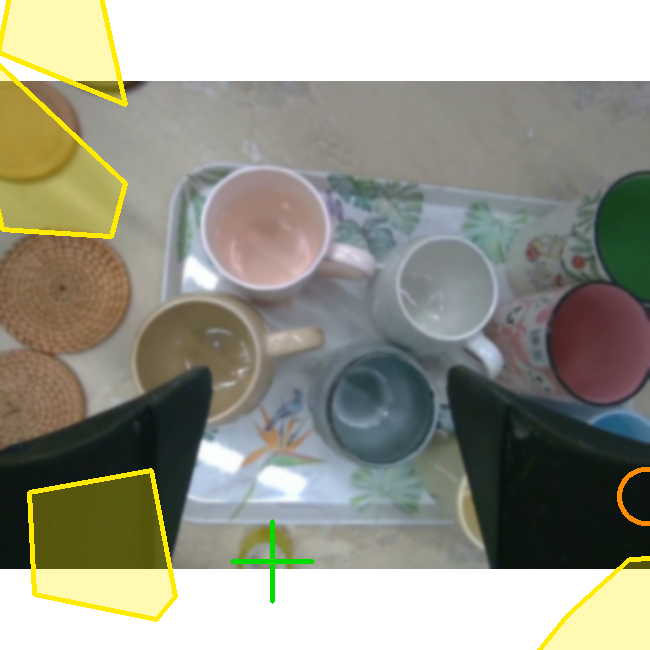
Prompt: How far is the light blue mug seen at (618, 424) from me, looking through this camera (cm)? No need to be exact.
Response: 33 cm

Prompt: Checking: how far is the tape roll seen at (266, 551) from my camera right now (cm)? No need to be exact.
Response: 35 cm

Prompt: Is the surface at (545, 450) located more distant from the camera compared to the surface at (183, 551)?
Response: No

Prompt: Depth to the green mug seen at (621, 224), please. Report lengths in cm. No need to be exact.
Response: 34 cm

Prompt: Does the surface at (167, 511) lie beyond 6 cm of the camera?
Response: Yes

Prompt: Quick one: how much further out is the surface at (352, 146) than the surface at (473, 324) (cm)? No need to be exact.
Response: 8 cm

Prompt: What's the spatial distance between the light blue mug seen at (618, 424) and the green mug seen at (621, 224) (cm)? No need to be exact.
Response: 17 cm

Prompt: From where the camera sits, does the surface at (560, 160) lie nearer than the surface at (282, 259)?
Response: No

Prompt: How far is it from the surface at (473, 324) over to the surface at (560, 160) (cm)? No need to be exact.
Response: 25 cm

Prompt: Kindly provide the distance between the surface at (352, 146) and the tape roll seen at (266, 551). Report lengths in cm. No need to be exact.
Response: 38 cm

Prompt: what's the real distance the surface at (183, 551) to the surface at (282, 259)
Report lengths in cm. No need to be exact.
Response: 27 cm

